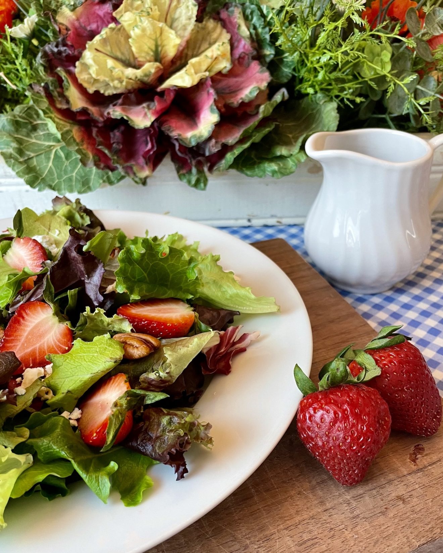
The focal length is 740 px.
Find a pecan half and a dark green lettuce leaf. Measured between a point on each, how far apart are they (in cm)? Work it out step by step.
Pecan half: pixel (137, 344), depth ≈ 30.3 cm
Dark green lettuce leaf: pixel (93, 462), depth ≈ 27.6 cm
Difference across the image ≈ 4.3 cm
Depth difference = 30.3 - 27.6 = 2.7 cm
Straight-line distance = √(difference across the image² + depth difference²) = √(4.3² + 2.7²) = 5.1 cm
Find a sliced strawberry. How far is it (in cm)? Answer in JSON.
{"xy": [159, 317], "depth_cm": 32.2}
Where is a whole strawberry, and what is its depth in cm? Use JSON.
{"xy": [341, 423], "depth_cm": 27.5}
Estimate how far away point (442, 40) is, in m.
0.41
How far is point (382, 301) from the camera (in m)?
0.40
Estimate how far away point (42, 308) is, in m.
0.32
